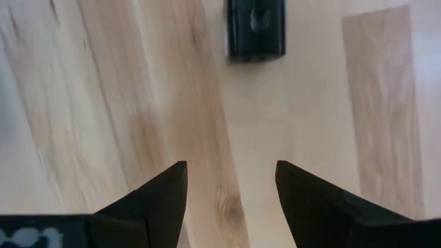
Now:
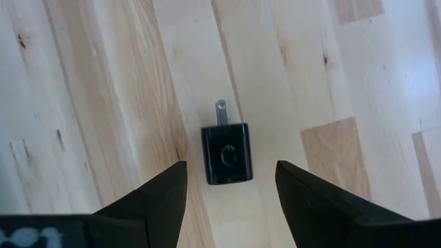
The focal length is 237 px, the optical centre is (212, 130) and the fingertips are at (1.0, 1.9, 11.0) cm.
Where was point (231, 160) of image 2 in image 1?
[263, 23]
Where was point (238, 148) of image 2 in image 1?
[272, 11]
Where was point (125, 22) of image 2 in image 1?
out of view
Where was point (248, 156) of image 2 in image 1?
[282, 26]
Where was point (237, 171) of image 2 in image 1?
[269, 38]
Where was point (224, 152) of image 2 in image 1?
[255, 13]
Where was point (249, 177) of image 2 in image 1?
[280, 52]
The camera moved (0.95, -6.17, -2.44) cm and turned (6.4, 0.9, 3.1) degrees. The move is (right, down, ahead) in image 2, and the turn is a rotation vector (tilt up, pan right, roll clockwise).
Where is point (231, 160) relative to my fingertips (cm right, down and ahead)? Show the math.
Same point in image 1: (263, 23)
Lens distortion: small
Corrected for the turn = (263, 23) rotated by (-6.4, -0.9, -3.1) degrees = (252, 51)
Shift in y = 51 − 160 = -109 px
Pixels from centre = 51 − 130 = -79 px
Depth = (focal length × move down − pixels from centre × move ahead) ÷ shift = (237 × (-6.17) − (-79) × (-2.44)) ÷ (-109) = (-1462.29 − 192.76) ÷ (-109) = -1655.05 ÷ (-109) = 15.2 cm
Right of the camera = (x − centre x) × depth ÷ focal length = (231 − 212) × 15.2 ÷ 237 = 1.2 cm
Down from the camera = (y − centre y) × depth ÷ focal length = (160 − 130) × 15.2 ÷ 237 = 1.9 cm
From the fingertips = (right, down, depth) − fingertips = (1.2, 1.9, 15.2) − (1.0, 1.9, 11.0) = (0.2, 0.0, 4.2) cm
If I closed now, would that point be between the fingertips? no
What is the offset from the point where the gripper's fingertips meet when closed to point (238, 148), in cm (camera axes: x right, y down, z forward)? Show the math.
Same point in image 1: (272, 11)
Lens distortion: small
Corrected for the turn = (272, 11) rotated by (-6.4, -0.9, -3.1) degrees = (260, 40)
Shift in y = 40 − 148 = -108 px
Pixels from centre = 40 − 130 = -90 px
Depth = (focal length × move down − pixels from centre × move ahead) ÷ shift = (237 × (-6.17) − (-90) × (-2.44)) ÷ (-108) = (-1462.29 − 219.6) ÷ (-108) = -1681.89 ÷ (-108) = 15.6 cm
Right of the camera = (x − centre x) × depth ÷ focal length = (238 − 212) × 15.6 ÷ 237 = 1.7 cm
Down from the camera = (y − centre y) × depth ÷ focal length = (148 − 130) × 15.6 ÷ 237 = 1.2 cm
From the fingertips = (right, down, depth) − fingertips = (1.7, 1.2, 15.6) − (1.0, 1.9, 11.0) = (0.7, -0.7, 4.6) cm
If I closed now, would that point be between the fingertips? no
